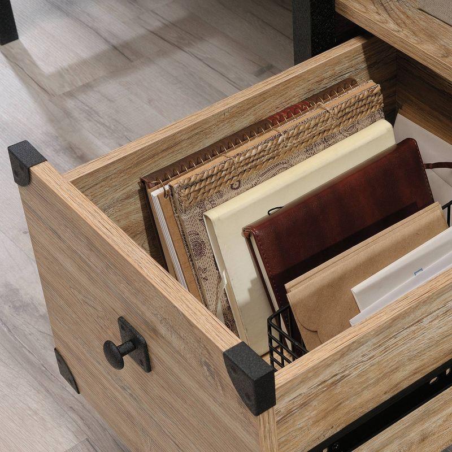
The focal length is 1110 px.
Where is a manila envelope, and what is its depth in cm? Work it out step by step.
Location: (350, 269)
Edges: (297, 322), (438, 205)
Size in the image = sqrt((438 - 297)^2 + (322 - 205)^2) = 183 px
Actual size: about 18.7 cm
Distance = focal length * actual size / size in the image = 1110 * 18.7 / 183 = 113.4 cm
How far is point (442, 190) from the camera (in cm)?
126.5
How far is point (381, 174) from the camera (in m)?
1.201
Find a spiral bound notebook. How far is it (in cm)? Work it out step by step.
Location: (257, 170)
Edges: (183, 245), (373, 82)
Size in the image = sqrt((373 - 183)^2 + (245 - 82)^2) = 250 px
Actual size: about 26.5 cm
Distance = focal length * actual size / size in the image = 1110 * 26.5 / 250 = 117.7 cm
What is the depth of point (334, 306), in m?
1.126
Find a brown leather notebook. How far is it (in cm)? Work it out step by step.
Location: (337, 218)
Edges: (257, 267), (421, 164)
Size in the image = sqrt((421 - 257)^2 + (267 - 164)^2) = 194 px
Actual size: about 20.6 cm
Distance = focal length * actual size / size in the image = 1110 * 20.6 / 194 = 117.9 cm
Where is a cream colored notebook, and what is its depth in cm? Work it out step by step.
Location: (259, 205)
Edges: (227, 295), (378, 121)
Size in the image = sqrt((378 - 227)^2 + (295 - 121)^2) = 230 px
Actual size: about 24.7 cm
Distance = focal length * actual size / size in the image = 1110 * 24.7 / 230 = 119.2 cm
